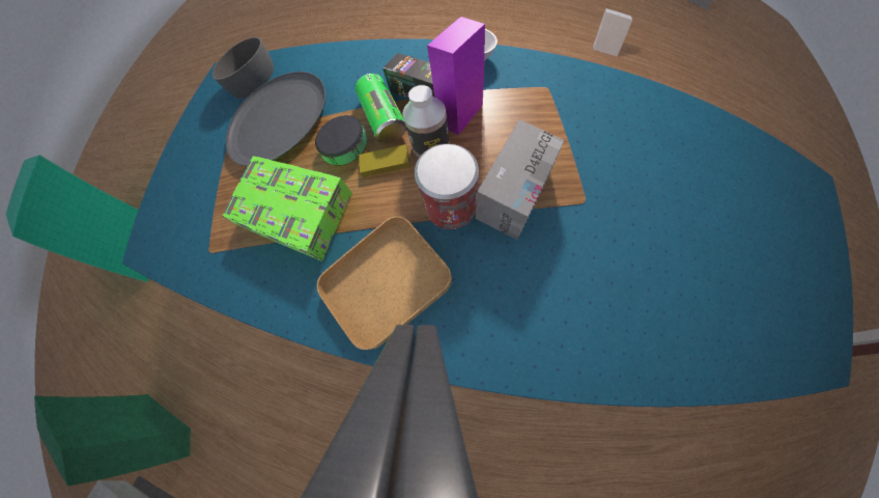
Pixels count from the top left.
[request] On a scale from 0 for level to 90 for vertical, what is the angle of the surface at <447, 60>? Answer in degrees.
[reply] 90
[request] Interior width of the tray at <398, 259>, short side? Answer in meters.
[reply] 0.123
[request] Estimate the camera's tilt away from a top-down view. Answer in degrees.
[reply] 16
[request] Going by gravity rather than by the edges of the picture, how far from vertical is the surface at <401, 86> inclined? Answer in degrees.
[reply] 0
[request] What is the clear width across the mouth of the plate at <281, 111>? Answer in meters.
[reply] 0.235
